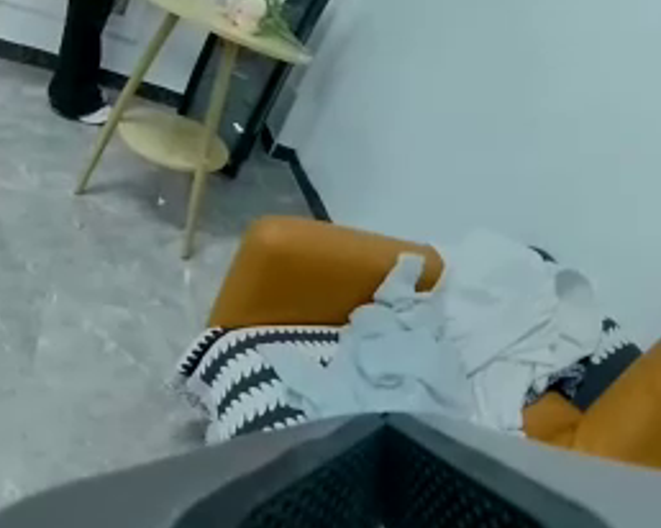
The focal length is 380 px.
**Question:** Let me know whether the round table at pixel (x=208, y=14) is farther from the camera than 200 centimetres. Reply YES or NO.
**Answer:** NO.

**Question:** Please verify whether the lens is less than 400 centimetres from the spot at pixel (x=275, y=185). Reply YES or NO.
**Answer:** YES.

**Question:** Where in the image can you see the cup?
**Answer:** Can't see any cup.

